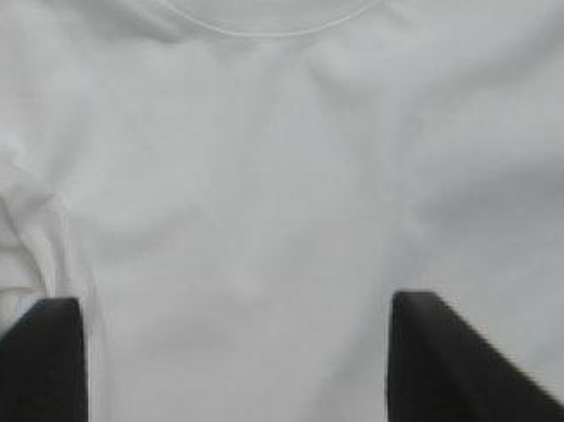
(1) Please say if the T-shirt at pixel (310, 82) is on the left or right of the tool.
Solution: right
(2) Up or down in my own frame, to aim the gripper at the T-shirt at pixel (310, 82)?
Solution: down
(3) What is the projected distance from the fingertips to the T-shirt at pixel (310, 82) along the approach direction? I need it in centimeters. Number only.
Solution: 26
